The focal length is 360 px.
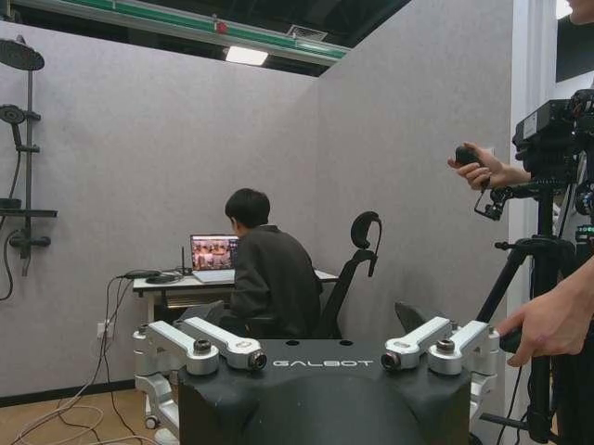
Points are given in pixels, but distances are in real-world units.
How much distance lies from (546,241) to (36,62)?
229.7cm

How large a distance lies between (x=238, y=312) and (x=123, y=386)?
1.433 m

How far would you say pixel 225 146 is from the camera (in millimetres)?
2541

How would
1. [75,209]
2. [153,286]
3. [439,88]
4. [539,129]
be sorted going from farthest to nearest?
[75,209] > [153,286] > [439,88] > [539,129]

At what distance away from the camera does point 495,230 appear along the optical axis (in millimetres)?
1359

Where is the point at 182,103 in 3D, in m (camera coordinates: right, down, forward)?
(-0.742, -0.807, 2.425)

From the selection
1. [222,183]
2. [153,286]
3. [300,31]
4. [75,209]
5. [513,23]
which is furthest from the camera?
[300,31]

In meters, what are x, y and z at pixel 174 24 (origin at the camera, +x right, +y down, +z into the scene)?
(-1.301, -2.192, 3.966)

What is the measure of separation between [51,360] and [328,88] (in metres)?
2.529

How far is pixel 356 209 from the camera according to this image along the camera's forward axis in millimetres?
2241

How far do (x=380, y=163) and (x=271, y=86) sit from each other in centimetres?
111.7

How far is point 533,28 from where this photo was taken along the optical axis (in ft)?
4.139

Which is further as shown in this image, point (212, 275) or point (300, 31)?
point (300, 31)

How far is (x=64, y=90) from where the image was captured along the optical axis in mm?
2168

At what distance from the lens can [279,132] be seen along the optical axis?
8.816ft

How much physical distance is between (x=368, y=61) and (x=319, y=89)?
0.656 metres

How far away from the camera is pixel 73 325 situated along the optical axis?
7.225ft

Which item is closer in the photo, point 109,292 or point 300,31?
point 109,292

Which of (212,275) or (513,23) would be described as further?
(212,275)

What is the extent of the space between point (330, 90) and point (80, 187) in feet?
5.820

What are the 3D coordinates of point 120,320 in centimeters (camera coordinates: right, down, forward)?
(-109.8, 61.3, 229.0)

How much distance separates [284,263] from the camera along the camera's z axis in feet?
5.056

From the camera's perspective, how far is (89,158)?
7.295 feet
